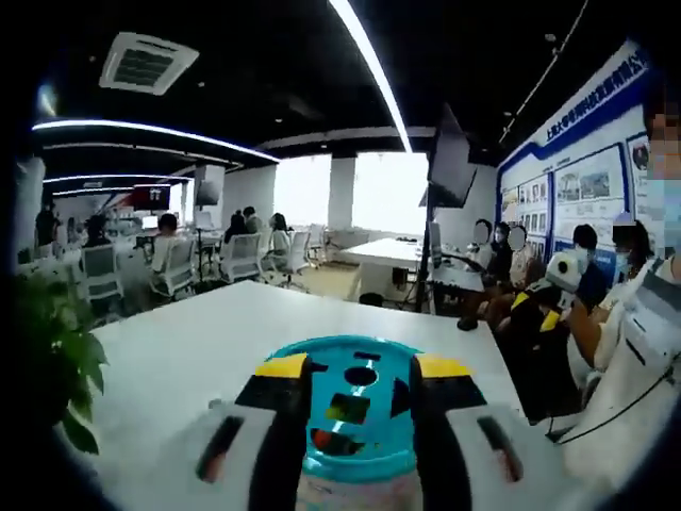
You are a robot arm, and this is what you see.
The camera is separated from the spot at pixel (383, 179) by 4.66 m.
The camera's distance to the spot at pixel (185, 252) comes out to 1.96 m.
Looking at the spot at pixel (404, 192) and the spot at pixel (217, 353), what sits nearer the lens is the spot at pixel (217, 353).
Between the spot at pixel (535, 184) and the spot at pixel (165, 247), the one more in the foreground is the spot at pixel (165, 247).
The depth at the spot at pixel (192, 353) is 0.43 m.
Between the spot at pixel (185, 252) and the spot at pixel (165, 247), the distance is 0.31 m.
